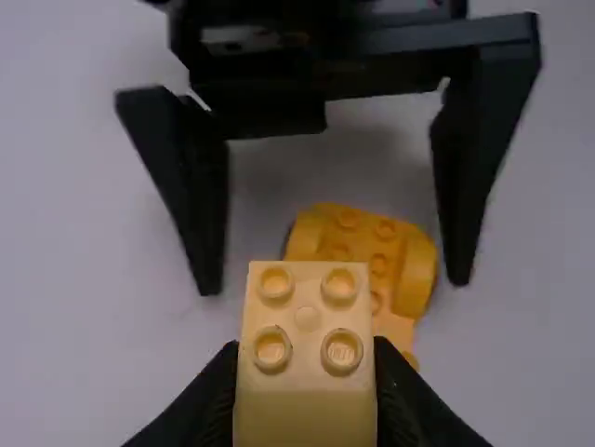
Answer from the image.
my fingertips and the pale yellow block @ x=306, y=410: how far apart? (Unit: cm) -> 1.7
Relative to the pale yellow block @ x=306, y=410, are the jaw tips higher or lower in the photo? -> higher
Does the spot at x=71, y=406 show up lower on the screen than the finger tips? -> yes
